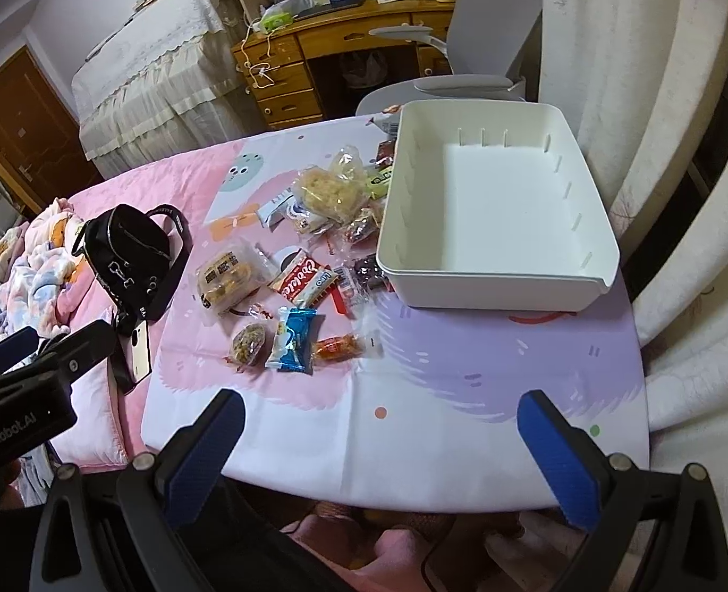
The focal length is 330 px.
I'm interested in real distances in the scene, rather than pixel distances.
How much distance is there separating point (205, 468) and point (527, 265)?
38.6 centimetres

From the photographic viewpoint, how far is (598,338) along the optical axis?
300mm

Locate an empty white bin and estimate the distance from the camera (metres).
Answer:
(487, 208), 0.417 metres

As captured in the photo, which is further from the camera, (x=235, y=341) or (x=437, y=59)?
(x=437, y=59)

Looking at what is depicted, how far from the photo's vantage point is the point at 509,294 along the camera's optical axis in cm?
30.3

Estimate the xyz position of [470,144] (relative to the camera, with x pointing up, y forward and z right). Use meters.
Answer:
(0.252, 0.482, 0.174)

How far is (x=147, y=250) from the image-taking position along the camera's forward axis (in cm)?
69.0

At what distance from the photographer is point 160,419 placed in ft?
1.267

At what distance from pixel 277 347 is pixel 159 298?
0.458 meters

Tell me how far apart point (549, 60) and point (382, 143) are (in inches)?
16.97

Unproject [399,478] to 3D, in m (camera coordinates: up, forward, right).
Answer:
(-0.184, 0.290, 0.034)

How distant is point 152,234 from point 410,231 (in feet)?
2.299

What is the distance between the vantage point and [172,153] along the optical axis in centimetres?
159.3

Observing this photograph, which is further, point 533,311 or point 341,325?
point 341,325

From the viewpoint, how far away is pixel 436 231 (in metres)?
0.415

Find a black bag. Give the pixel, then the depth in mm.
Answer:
(125, 250), 613 mm

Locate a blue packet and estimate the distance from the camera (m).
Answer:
(293, 338), 0.368 m

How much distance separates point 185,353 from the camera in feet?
1.400

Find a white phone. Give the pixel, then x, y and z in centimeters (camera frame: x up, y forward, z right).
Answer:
(141, 357), at (-14.2, 63.0, -52.6)

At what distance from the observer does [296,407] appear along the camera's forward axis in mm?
352
